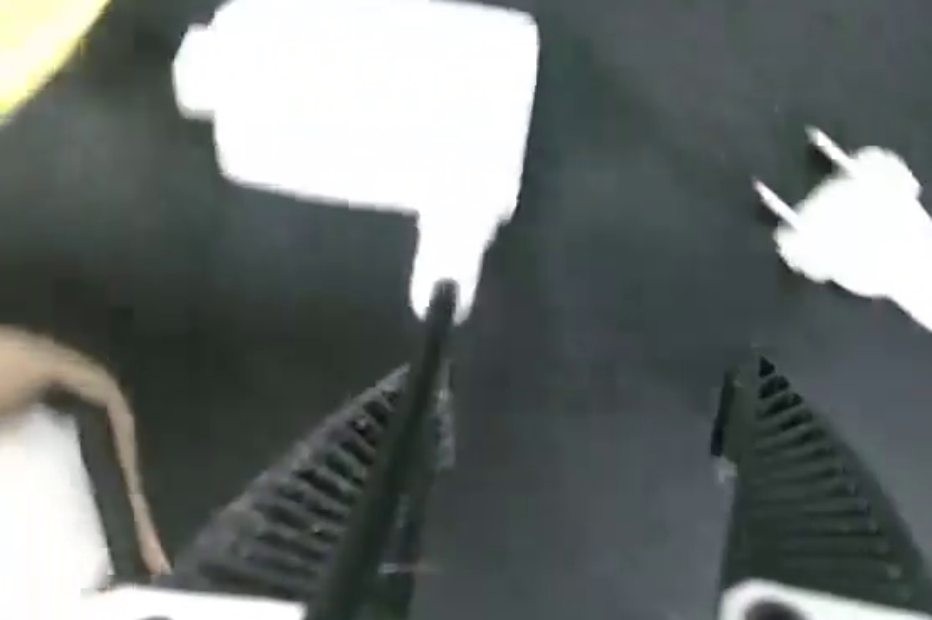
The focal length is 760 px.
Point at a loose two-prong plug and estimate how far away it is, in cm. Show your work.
Position in the image: (864, 230)
Endpoints: (848, 290), (904, 163)
Span in pixels = √((904 − 848)² + (290 − 163)²) = 139 px
Physical span ≈ 2.5 cm
Depth = focal length × physical span ÷ span in pixels = 760 × 2.5 ÷ 139 = 13.7 cm
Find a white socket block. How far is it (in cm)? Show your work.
Position in the image: (362, 89)
Endpoints: (213, 124), (521, 172)
Span in pixels = √((521 − 213)² + (172 − 124)²) = 312 px
Physical span ≈ 5.2 cm
Depth = focal length × physical span ÷ span in pixels = 760 × 5.2 ÷ 312 = 12.7 cm
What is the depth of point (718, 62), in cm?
13.2
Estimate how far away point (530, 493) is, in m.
0.183
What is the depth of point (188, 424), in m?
0.176
